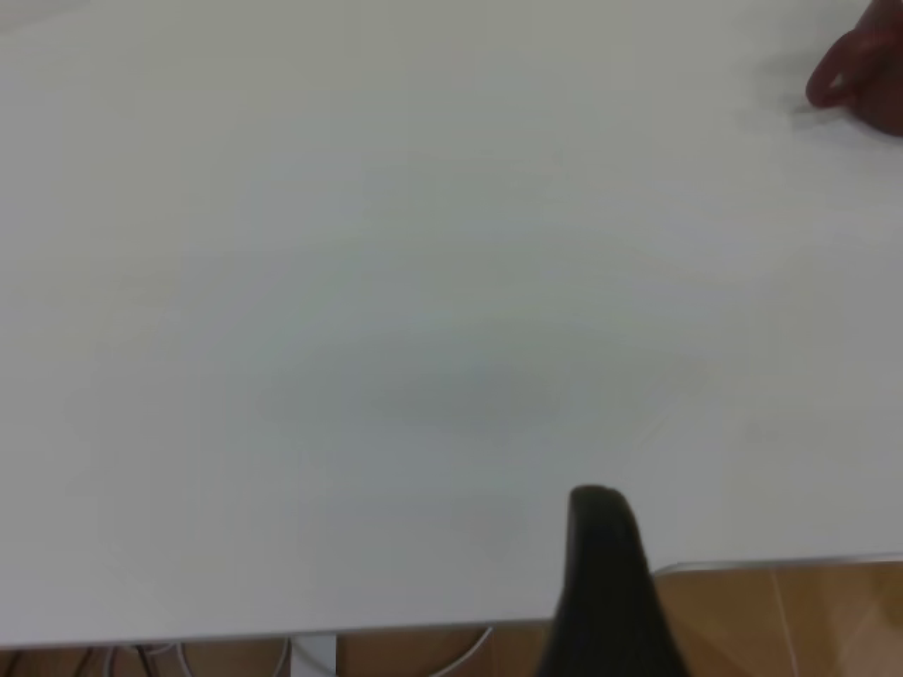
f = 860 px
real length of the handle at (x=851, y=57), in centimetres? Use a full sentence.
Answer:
The physical length of the handle at (x=851, y=57) comes to roughly 5.5 cm.
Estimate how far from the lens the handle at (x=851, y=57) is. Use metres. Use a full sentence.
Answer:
The handle at (x=851, y=57) sits 0.510 m from the camera.
